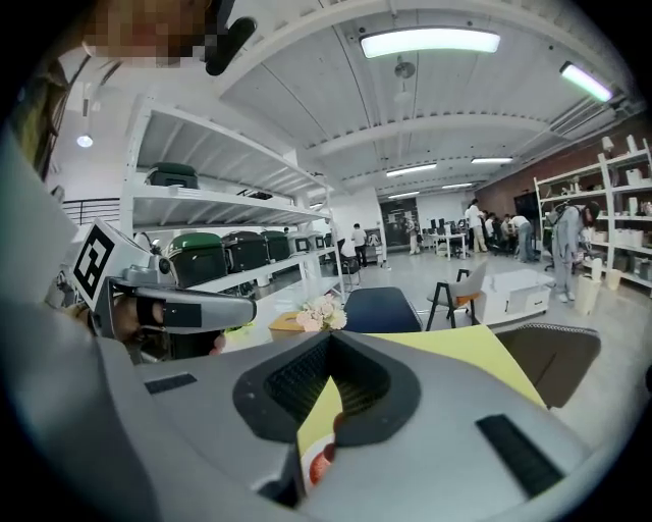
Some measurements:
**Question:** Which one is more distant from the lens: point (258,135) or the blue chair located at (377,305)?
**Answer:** point (258,135)

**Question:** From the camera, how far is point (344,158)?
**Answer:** 10.6 ft

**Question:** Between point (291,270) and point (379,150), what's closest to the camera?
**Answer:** point (379,150)

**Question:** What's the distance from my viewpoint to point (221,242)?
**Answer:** 2.4 ft

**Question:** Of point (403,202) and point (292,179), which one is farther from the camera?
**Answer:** point (403,202)

